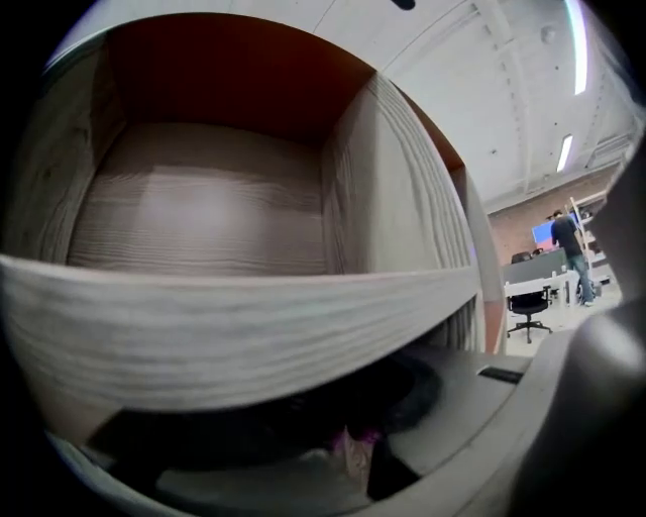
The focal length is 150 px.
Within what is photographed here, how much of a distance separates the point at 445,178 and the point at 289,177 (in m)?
0.154

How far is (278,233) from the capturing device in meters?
0.144

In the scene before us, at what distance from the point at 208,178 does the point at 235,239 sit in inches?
2.87

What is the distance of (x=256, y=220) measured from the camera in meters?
0.136

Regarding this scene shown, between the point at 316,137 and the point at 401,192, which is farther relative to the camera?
the point at 316,137

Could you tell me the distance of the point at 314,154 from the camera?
0.188 metres

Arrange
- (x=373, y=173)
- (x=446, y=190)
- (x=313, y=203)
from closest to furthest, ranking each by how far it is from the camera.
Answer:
(x=446, y=190) → (x=373, y=173) → (x=313, y=203)

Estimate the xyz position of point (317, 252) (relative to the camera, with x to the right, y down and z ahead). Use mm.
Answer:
(-9, -4, 158)

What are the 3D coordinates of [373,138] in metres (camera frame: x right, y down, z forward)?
(0.040, -0.100, 0.106)

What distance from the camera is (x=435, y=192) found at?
7.4 centimetres

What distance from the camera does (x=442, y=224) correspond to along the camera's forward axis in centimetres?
7.1

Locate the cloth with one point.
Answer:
(352, 444)

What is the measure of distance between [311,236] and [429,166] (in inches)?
4.76

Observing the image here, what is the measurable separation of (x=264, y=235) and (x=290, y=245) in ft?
0.086

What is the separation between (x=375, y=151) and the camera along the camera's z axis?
106 millimetres

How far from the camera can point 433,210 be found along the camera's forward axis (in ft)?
0.244

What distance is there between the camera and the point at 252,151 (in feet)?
0.484

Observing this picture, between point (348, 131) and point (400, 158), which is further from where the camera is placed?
point (348, 131)
